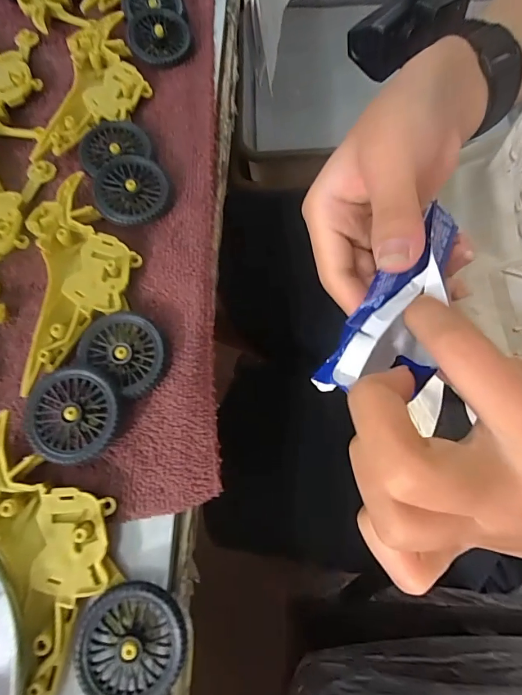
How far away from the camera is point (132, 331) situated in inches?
6.88

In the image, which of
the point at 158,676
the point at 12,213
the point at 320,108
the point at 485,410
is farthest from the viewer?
the point at 320,108

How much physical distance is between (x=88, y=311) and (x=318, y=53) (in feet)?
2.744

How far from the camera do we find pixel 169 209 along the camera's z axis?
0.194 m

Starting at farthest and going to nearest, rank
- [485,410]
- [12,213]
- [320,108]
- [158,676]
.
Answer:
[320,108], [12,213], [158,676], [485,410]

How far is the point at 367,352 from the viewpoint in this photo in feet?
0.471

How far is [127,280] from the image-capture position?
0.181m

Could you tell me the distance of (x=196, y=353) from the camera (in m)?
0.180

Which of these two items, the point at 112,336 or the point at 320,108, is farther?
the point at 320,108

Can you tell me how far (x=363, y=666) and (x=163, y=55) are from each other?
47.0 centimetres

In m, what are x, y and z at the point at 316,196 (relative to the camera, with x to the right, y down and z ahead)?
(0.028, -0.077, 0.193)

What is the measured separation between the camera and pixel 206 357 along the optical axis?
18.3 cm

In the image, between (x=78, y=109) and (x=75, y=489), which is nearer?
(x=75, y=489)

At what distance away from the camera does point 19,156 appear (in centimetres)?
20.6

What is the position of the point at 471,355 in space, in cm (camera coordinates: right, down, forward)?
(6.3, 0.2, 12.3)

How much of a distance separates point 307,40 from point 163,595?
2.985 feet

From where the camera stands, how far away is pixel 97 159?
0.195 meters

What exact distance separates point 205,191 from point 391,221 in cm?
9.5

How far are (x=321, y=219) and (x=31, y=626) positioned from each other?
0.203 metres

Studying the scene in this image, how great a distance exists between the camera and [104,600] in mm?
150

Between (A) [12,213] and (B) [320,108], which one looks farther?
(B) [320,108]

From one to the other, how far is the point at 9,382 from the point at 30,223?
2.98 inches

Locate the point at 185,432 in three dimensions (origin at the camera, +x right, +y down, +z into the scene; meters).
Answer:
(-0.033, 0.035, 0.171)
